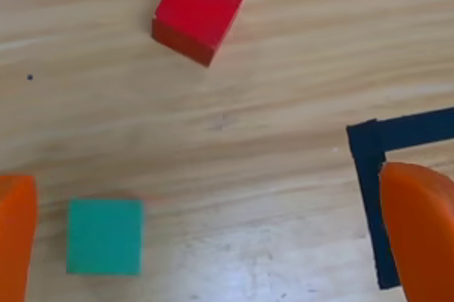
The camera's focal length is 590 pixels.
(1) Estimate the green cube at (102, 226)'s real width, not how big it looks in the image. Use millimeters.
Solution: The estimated width of the green cube at (102, 226) is 40 millimeters.
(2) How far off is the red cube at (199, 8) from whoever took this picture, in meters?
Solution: Measured from the camera, the red cube at (199, 8) is 0.334 meters away.
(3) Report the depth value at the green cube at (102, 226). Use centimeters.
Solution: Measured from the camera, the green cube at (102, 226) is 32.0 centimeters away.
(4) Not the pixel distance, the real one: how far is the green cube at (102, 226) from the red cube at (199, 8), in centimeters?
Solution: The distance separating the green cube at (102, 226) and the red cube at (199, 8) is roughly 13.3 centimeters.
